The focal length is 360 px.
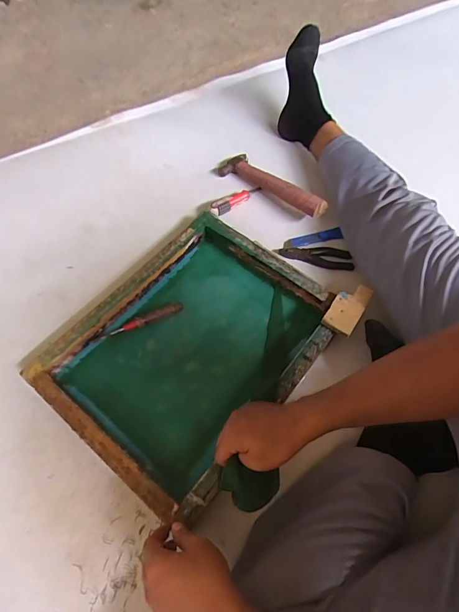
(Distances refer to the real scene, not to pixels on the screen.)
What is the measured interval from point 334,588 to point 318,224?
0.592 metres

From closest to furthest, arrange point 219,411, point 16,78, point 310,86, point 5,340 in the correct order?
point 219,411 → point 5,340 → point 310,86 → point 16,78

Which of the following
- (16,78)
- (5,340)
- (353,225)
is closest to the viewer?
(5,340)

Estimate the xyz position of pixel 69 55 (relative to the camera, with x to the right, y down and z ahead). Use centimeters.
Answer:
(-43.9, -68.7, 99.8)

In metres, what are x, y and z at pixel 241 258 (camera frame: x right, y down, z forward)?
(0.023, -0.092, 0.702)

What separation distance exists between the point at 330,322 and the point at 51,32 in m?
1.141

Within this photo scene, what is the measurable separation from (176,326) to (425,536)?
1.517 ft

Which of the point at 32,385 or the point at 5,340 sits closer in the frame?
the point at 32,385

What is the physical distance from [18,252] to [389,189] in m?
0.714

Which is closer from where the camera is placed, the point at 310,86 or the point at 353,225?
the point at 353,225

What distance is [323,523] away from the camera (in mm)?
452

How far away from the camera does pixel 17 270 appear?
701 millimetres

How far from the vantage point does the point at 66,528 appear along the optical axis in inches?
19.67

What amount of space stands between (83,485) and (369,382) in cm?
42.9

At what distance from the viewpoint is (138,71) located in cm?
101.1

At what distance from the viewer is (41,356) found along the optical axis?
57.9 centimetres

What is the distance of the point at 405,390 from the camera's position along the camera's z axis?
0.382 m

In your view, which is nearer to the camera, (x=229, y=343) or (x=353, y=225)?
(x=229, y=343)

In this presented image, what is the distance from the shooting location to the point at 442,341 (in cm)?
37.2

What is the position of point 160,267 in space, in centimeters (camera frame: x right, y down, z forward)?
(-12.8, -7.2, 67.6)

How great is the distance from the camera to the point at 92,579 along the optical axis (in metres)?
0.471

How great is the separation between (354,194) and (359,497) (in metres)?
0.514

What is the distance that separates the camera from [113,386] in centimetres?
59.5
